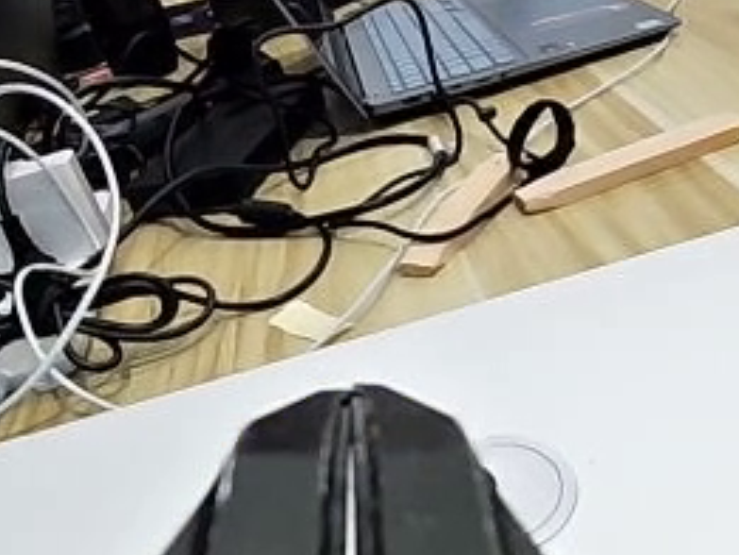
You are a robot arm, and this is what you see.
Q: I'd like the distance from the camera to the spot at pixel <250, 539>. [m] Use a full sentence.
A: The distance between the lens and the spot at pixel <250, 539> is 0.069 meters.
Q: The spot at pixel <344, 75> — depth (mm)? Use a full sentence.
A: Along the camera's viewing axis, the spot at pixel <344, 75> is 701 millimeters out.
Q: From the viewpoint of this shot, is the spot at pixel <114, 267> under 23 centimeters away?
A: no
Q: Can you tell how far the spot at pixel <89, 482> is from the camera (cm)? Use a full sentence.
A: The spot at pixel <89, 482> appears at a camera distance of 36.1 centimeters.
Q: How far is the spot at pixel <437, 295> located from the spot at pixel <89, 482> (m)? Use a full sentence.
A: The estimated distance from the spot at pixel <89, 482> to the spot at pixel <437, 295> is 0.188 meters.
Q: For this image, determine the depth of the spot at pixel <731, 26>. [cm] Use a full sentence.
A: The distance between the lens and the spot at pixel <731, 26> is 64.4 centimeters.
